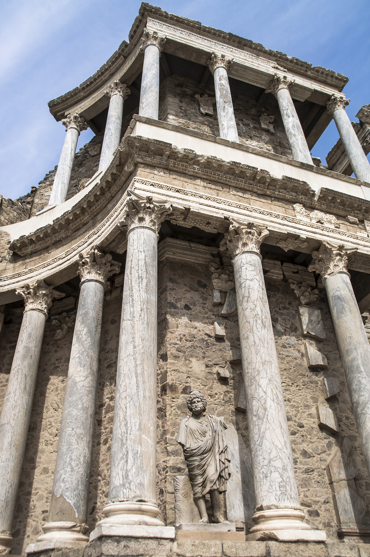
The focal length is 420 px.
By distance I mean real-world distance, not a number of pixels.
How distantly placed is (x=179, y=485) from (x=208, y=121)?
33.9 ft

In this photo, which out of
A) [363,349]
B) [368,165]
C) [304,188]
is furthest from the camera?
[368,165]

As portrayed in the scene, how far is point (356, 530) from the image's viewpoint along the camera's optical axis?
7.54m

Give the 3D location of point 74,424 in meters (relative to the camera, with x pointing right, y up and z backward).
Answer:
(-1.92, -2.54, -7.25)

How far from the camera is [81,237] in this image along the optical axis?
978 cm

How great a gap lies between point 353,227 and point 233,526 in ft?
22.5

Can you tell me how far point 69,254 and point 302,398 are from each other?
6090 millimetres

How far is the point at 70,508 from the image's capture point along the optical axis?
652cm

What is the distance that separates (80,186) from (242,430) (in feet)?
28.6

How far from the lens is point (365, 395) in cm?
731

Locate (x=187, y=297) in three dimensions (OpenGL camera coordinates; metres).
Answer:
(0.05, -0.41, -9.15)

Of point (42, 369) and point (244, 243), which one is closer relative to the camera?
point (244, 243)

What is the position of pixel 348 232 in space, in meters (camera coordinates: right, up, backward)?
(3.75, 1.06, -9.58)

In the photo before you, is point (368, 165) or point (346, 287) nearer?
point (346, 287)

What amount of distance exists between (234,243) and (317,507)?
5.16m

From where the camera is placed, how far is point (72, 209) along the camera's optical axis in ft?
32.5

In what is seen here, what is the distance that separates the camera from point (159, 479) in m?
7.05

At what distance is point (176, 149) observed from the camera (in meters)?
8.33

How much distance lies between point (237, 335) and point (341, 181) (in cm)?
467

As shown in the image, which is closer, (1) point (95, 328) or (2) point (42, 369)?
(1) point (95, 328)

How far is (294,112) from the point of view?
1188 centimetres

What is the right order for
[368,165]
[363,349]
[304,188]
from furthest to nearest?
[368,165] > [304,188] > [363,349]

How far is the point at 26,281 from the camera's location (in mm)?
10219
